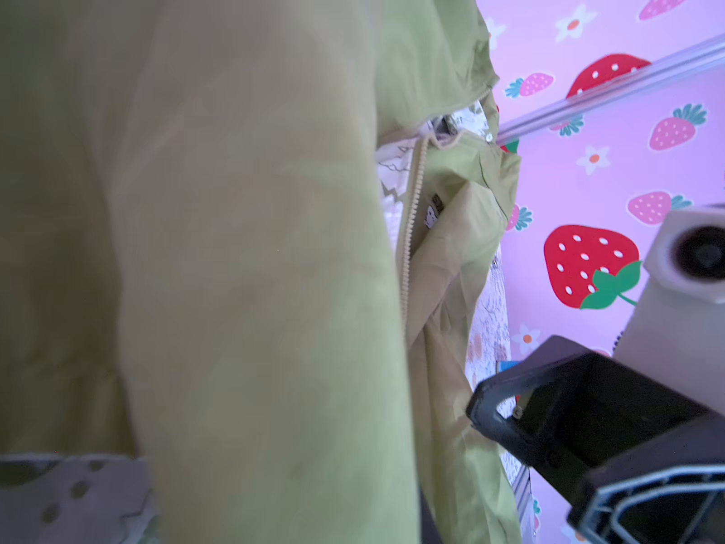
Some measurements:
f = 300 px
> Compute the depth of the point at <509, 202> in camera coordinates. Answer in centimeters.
Approx. 40.7 centimeters
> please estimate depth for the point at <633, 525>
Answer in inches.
Approx. 4.3 inches
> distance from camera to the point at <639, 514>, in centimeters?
Approx. 11.0 centimeters
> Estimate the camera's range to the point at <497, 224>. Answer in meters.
Approx. 0.375 meters
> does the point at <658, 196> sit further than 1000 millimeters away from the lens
No
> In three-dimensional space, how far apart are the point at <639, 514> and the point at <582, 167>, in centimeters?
Approx. 75.1 centimeters
